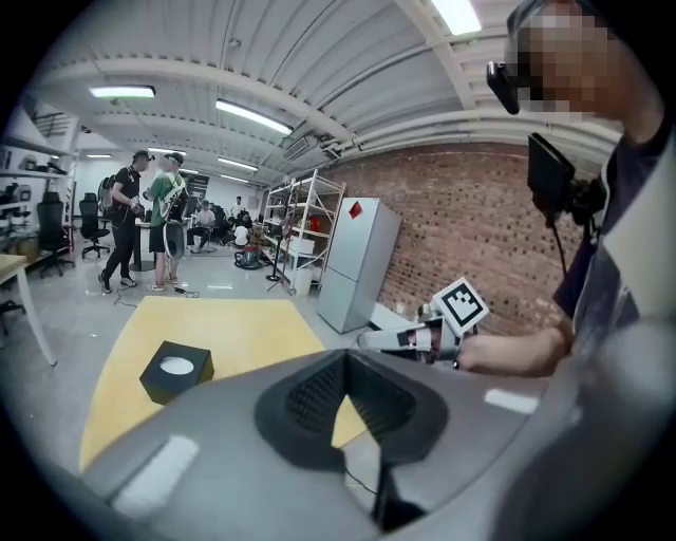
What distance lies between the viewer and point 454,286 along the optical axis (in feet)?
0.68

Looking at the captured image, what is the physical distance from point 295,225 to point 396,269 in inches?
72.98

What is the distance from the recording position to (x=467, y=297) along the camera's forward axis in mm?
194

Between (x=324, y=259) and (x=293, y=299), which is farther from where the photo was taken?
(x=324, y=259)

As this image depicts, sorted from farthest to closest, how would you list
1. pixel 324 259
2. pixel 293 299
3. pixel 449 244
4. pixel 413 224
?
pixel 324 259, pixel 293 299, pixel 413 224, pixel 449 244

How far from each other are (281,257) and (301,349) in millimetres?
3103

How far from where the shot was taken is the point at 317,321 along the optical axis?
189.0 cm

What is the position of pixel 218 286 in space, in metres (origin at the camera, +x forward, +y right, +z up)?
(1.941, -1.779, -0.231)

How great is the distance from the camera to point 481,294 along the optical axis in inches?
47.21

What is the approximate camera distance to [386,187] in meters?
2.02

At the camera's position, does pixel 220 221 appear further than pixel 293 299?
Yes

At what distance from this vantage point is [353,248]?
161.7 cm

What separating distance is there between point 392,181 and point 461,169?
88.3 cm

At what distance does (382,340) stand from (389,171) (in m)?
2.38

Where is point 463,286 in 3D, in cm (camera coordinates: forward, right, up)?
(20.3, 17.7, -2.4)

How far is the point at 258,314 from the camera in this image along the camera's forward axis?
54.8cm

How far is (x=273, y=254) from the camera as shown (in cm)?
375.2

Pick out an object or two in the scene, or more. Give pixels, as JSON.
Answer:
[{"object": "box", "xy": [174, 371]}]
